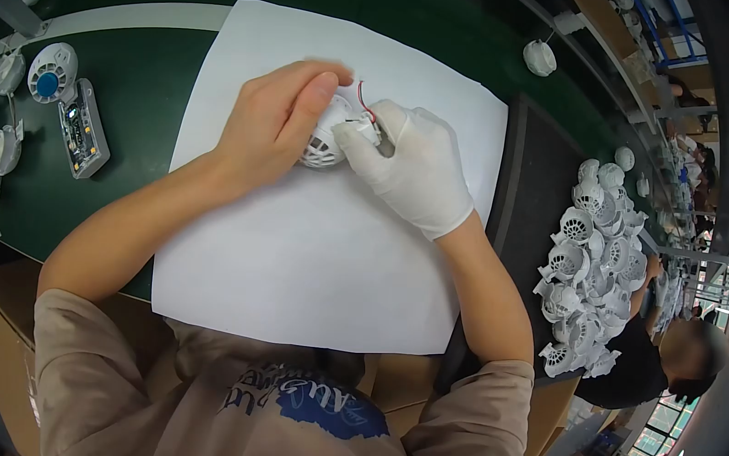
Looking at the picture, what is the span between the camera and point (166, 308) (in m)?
0.230

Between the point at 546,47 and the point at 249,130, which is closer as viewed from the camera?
the point at 249,130

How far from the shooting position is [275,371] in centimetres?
30.7

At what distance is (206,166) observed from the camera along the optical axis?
192 millimetres

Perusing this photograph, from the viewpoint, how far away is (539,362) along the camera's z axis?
0.374 meters

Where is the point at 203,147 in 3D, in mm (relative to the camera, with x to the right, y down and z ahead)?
(-149, -75, 224)

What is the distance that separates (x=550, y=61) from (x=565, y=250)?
0.323 meters

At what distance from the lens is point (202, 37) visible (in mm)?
208

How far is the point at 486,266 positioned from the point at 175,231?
0.291 meters

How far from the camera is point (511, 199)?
1.062 feet

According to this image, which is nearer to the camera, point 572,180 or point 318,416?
point 318,416

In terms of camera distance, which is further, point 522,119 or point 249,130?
point 522,119

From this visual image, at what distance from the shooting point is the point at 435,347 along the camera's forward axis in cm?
34.0

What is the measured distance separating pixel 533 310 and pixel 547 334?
6.9cm

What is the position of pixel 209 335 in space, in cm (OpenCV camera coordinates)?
(-25.1, 17.6, 38.7)

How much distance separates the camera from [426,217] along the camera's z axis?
0.237 meters

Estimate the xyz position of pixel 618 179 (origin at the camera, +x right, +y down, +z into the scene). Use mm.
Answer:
(468, -89, 352)

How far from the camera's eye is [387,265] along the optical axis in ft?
0.986

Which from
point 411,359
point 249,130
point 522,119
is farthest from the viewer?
point 411,359

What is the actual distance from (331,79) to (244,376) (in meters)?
0.309

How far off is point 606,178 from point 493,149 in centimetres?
27.9

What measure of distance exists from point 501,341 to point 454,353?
0.259 ft

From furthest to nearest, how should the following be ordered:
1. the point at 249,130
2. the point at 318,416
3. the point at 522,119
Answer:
the point at 522,119 > the point at 318,416 > the point at 249,130
